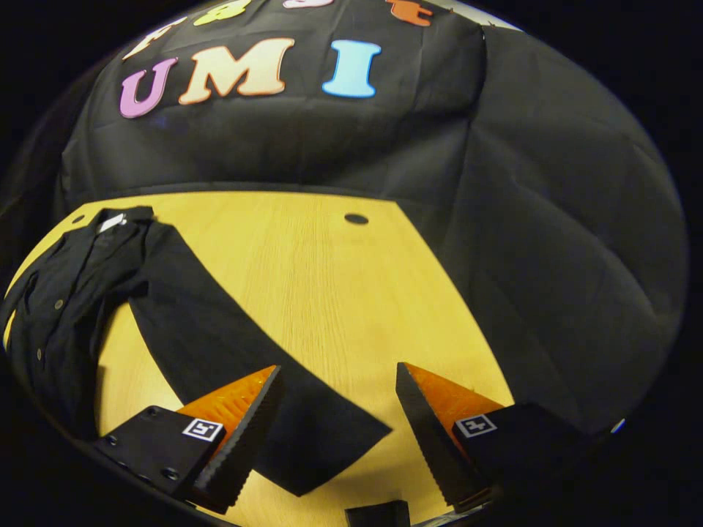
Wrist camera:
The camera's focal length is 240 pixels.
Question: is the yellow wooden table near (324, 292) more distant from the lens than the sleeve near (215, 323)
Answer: Yes.

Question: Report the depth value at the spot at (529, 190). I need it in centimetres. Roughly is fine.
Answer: Approx. 58 cm.

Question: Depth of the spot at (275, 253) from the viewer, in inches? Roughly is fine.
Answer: Approx. 13 in.

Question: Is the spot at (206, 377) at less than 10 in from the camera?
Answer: Yes.

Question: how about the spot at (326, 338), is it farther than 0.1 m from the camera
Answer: Yes.

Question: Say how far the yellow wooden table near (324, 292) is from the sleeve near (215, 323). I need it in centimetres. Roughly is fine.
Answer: Approx. 14 cm.

